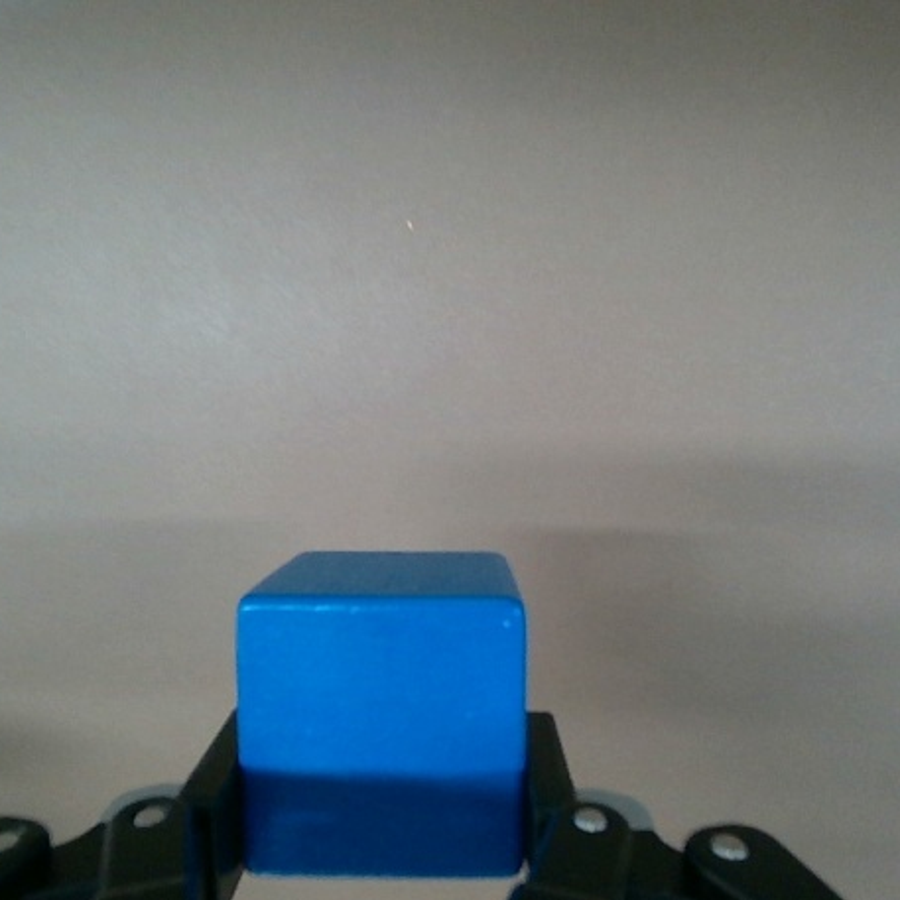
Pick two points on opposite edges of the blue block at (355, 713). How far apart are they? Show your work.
Actual size ≈ 4.9 cm
Edge pixels: (237, 713), (524, 713)
Apparent size = 524 - 237 = 287 px
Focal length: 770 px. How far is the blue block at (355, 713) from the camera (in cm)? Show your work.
Distance from the camera = focal length * actual size / apparent size = 770 * 4.9 / 287 = 13.1 cm
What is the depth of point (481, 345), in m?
0.302
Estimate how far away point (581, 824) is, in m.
0.113
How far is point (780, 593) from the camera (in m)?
0.304
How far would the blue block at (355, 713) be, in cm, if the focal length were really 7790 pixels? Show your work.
Distance from the camera = focal length * actual size / apparent size = 7790 * 4.9 / 287 = 133.0 cm
